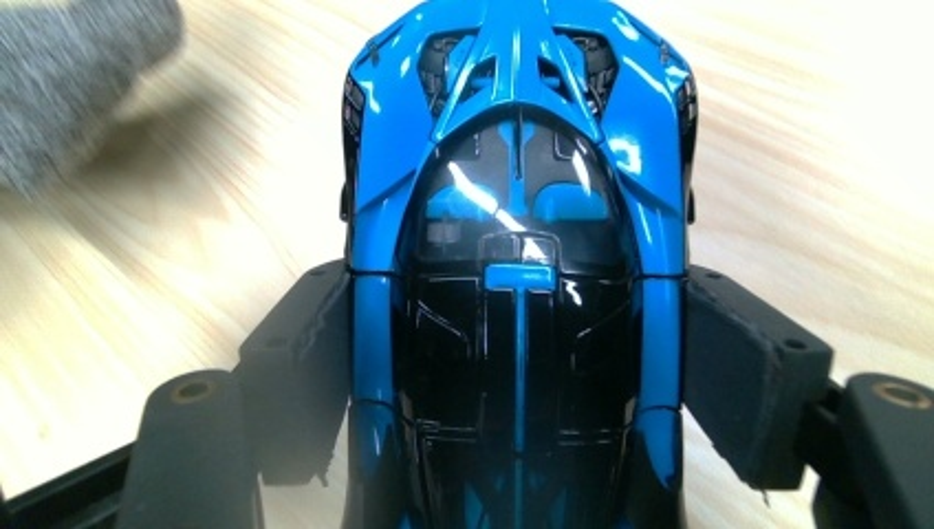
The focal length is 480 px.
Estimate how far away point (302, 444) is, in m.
0.068
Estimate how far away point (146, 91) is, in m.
0.247
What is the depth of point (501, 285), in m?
0.078
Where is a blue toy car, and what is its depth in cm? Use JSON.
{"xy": [520, 100], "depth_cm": 8.0}
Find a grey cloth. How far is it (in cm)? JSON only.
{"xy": [80, 49], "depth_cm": 17.5}
